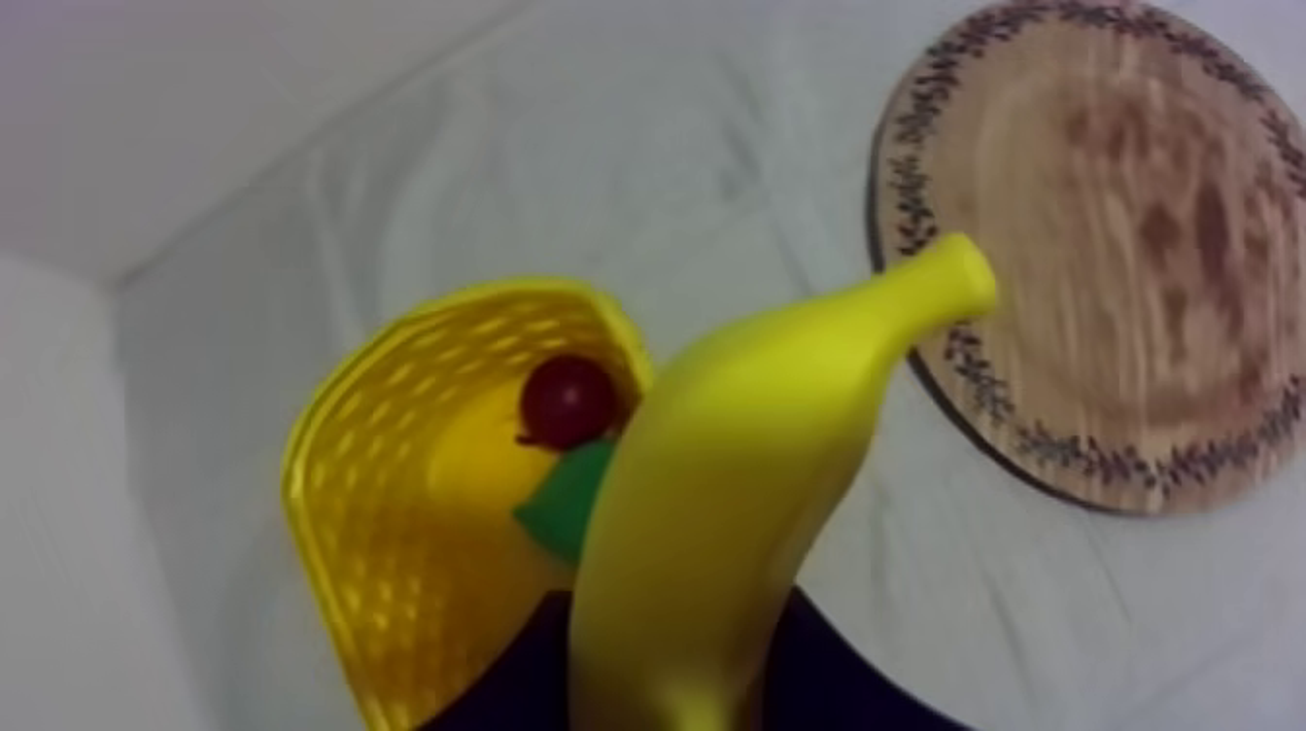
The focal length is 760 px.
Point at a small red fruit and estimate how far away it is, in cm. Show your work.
Pixel: (570, 397)
Edge pixels: (519, 400), (624, 406)
Span in pixels = √((624 - 519)² + (406 - 400)²) = 105 px
Real span ≈ 5.6 cm
Distance from the camera = focal length · real span / span in pixels = 760 · 5.6 / 105 = 40.5 cm
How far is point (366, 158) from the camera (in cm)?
49.0
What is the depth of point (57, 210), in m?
0.413
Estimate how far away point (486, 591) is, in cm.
39.7
